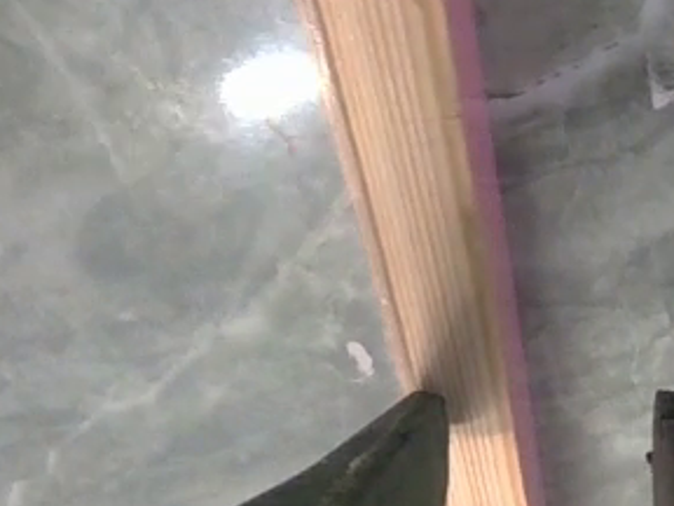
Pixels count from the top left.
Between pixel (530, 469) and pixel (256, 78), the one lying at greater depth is pixel (530, 469).
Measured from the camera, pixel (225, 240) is 16.4 cm away.
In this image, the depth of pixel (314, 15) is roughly 13.0 cm.
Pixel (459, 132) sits 12.8 cm from the camera.
